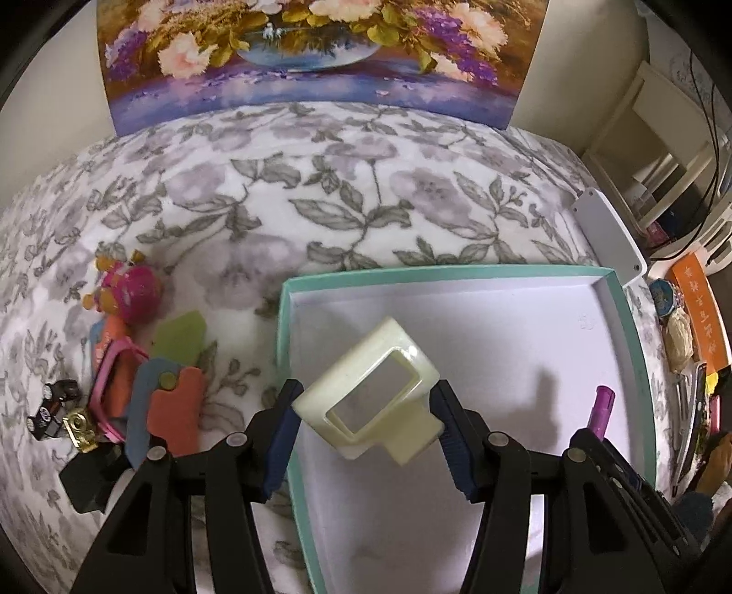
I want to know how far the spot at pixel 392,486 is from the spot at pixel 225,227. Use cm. Around 20.9 cm.
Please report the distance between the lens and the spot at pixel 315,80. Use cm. I'd estimate 24.9 cm.
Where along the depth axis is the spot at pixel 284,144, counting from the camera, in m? Depth: 0.230 m.
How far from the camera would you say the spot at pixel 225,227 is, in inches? Its depth is about 7.4 in.
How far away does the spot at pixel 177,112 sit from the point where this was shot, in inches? Roughly 9.5 in.
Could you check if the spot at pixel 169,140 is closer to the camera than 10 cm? No.
